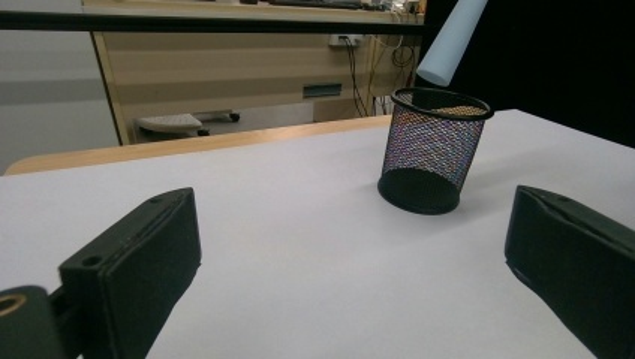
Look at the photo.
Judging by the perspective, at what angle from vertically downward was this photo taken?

About 61 deg

